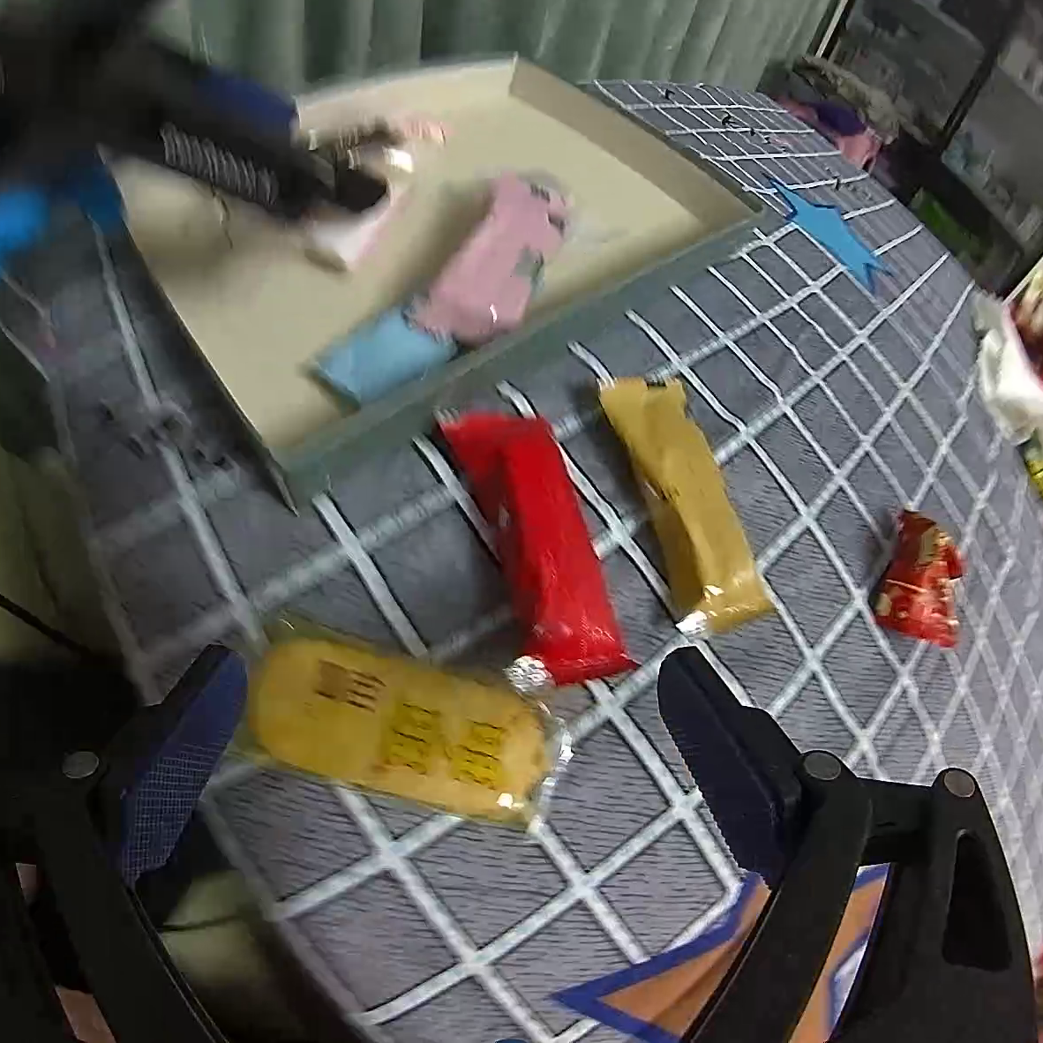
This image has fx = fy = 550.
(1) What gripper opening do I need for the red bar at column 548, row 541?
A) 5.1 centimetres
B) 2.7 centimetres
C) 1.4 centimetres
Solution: B
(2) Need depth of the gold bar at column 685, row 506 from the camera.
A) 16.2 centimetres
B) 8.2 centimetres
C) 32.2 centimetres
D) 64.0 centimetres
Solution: A
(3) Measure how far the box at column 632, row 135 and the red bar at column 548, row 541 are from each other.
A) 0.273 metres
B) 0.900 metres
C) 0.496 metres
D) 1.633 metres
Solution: A
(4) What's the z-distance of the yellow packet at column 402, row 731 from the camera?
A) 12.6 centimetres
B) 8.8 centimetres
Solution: A
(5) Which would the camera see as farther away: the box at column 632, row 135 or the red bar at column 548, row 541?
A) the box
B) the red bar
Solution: A
